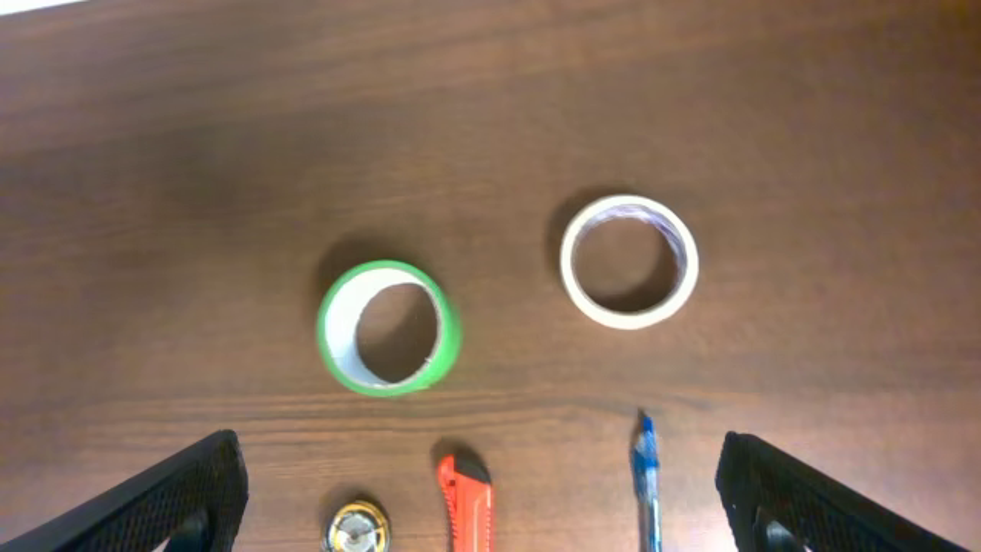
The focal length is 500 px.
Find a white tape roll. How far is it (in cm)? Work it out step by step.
Location: (610, 207)
Edge pixels: (579, 213), (676, 311)
Apparent span = √((676 - 579)² + (311 - 213)²) = 138 px
True span ≈ 9.3 cm
Distance from the camera = focal length × true span / apparent span = 500 × 9.3 / 138 = 33.7 cm
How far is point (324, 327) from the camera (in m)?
0.329
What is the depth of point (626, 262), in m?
0.365
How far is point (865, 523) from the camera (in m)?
0.061
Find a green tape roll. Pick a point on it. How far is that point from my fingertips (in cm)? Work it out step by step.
Where the fingertips would meet: at (485, 457), depth ≈ 9.5 cm
Green tape roll: at (373, 276), depth ≈ 34.6 cm
Forward = object depth - fingertip depth = 34.6 - 9.5 = 25.1 cm
Right of the fingertips ≈ -7.8 cm
Down from the fingertips ≈ -3.3 cm
Distance = √(forward² + right² + down²) = √(25.1² + (-7.8)² + (-3.3)²) = 26.5 cm
